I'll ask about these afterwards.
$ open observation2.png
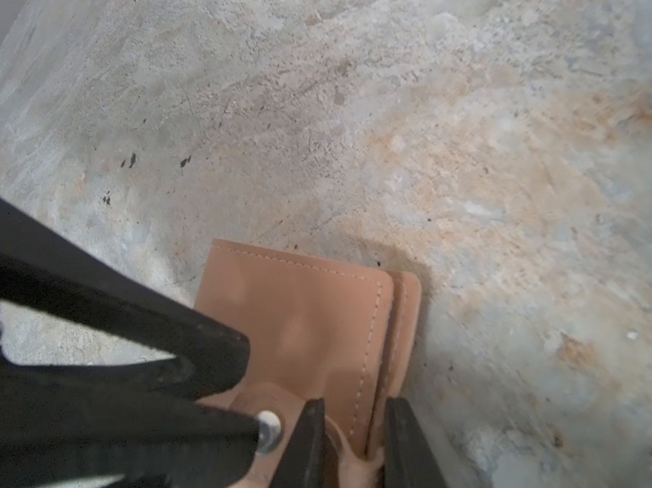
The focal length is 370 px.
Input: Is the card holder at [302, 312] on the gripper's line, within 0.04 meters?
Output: yes
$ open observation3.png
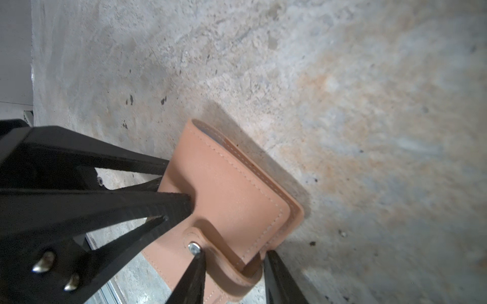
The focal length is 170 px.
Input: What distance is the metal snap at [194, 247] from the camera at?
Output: Close to 0.097 meters.
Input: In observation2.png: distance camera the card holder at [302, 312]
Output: Depth: 0.112 meters.
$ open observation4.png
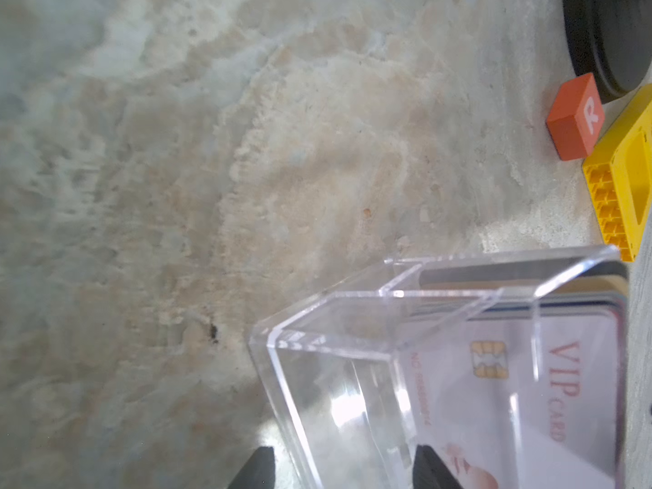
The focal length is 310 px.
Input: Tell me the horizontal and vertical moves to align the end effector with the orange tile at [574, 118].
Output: 0.134 meters right and 0.088 meters up, then it's aligned.
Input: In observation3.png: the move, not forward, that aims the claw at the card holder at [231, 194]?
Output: 0.001 meters left and 0.033 meters up in the gripper frame.
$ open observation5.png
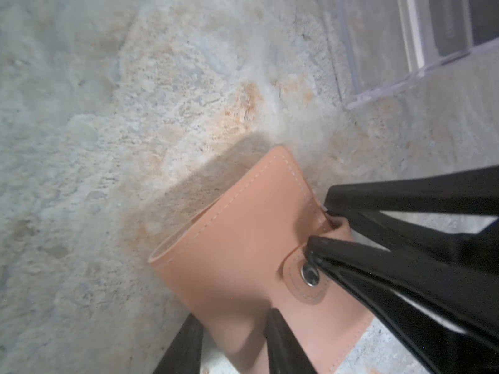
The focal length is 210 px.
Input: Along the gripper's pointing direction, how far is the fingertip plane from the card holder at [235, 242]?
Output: Something like 0.007 meters.
